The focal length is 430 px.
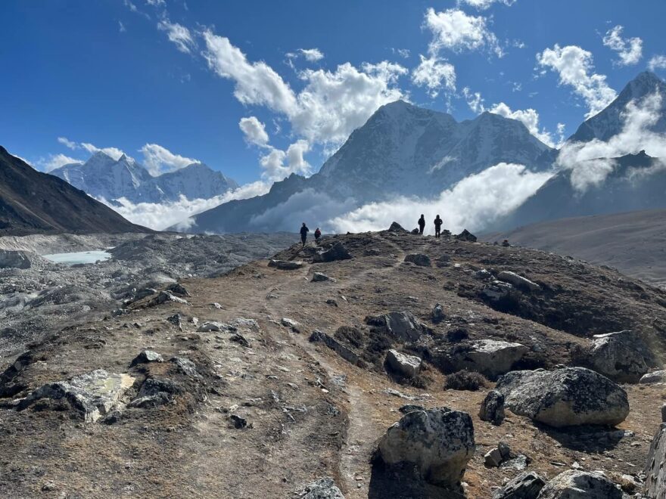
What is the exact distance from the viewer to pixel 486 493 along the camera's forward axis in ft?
31.5

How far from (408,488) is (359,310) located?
1758 centimetres

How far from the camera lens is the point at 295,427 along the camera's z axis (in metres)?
11.0

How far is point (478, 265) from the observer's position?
39094 millimetres

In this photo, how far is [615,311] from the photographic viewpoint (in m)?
29.3

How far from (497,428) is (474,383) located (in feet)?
20.2

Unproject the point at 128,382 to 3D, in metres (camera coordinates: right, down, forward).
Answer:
(-5.34, 3.48, 11.32)

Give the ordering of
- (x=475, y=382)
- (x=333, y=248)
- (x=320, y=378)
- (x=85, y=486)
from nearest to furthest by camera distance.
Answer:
(x=85, y=486)
(x=320, y=378)
(x=475, y=382)
(x=333, y=248)

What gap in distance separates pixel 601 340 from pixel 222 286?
2135 centimetres

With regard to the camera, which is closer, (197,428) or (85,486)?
(85,486)

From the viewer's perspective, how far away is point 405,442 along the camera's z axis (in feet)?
31.9

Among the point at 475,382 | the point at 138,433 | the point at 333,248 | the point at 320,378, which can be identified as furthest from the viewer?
the point at 333,248

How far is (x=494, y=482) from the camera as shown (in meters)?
10.0

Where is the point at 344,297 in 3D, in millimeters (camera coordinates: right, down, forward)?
(773, 3167, 28594)

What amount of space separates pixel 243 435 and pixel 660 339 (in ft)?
87.4

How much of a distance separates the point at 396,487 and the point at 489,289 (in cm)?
2501

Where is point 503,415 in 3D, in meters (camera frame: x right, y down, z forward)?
(5.21, 5.07, 13.24)

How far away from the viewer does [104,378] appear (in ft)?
36.9

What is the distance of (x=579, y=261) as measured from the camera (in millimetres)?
42969

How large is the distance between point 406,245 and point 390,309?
20.8 metres

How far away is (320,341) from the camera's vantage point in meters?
19.1

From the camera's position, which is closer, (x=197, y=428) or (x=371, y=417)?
(x=197, y=428)

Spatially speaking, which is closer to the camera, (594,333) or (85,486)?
(85,486)
